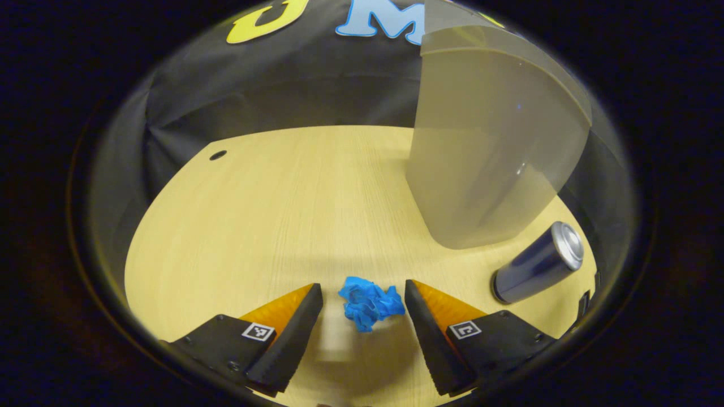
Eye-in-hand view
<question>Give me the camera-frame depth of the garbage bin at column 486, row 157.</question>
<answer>4.2 inches.</answer>
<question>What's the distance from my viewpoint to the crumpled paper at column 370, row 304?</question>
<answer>5.0 inches.</answer>
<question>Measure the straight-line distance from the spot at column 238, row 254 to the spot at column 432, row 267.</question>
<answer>9.1 inches.</answer>
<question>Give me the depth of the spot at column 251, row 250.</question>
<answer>7.4 inches.</answer>
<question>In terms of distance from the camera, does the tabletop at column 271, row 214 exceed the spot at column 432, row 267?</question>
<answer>Yep.</answer>
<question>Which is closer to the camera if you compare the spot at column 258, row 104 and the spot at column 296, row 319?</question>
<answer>The spot at column 296, row 319.</answer>
